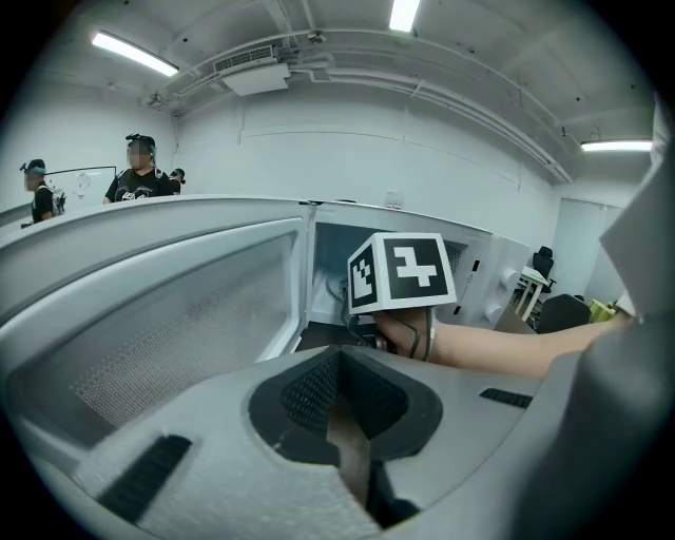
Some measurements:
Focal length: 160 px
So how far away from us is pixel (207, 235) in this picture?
7.8cm or so.
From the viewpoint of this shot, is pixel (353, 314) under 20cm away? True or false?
true
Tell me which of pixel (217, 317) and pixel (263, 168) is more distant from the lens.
The more distant is pixel (263, 168).
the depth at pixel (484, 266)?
The depth is 24.5cm.
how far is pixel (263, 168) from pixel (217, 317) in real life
They're about 282.3cm apart.
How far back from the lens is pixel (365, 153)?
Approximately 200.2cm.
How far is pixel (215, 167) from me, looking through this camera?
That's 213.1cm.
